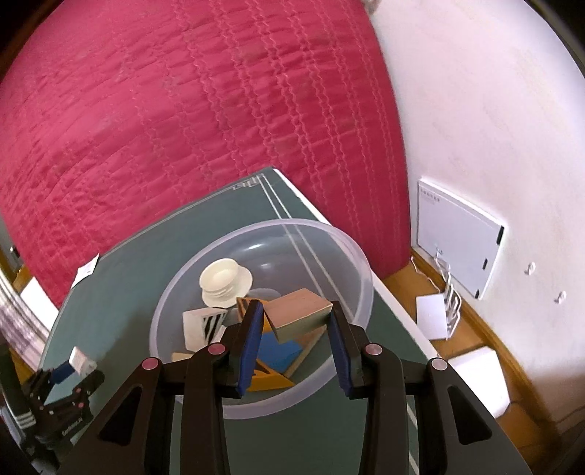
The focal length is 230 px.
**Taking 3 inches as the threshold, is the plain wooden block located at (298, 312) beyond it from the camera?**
Yes.

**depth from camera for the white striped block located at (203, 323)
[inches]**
7.4 inches.

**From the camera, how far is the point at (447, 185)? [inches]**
24.1 inches.

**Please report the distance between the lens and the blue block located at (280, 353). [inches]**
5.8 inches.

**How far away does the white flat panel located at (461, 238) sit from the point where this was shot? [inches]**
24.6 inches.

